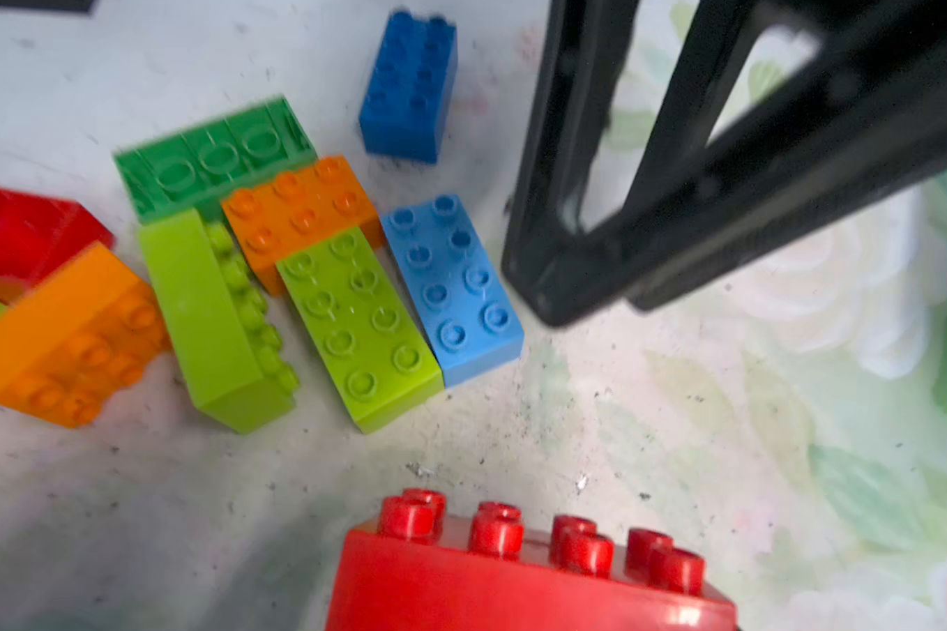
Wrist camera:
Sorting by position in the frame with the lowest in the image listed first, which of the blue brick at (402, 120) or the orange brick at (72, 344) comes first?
The orange brick.

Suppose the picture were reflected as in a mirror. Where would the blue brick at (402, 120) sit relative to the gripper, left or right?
Right.

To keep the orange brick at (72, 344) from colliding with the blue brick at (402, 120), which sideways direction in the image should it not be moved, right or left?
Right.

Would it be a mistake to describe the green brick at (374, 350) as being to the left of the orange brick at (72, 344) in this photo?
Yes.

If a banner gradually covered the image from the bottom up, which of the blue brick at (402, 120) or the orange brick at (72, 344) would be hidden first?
The orange brick.

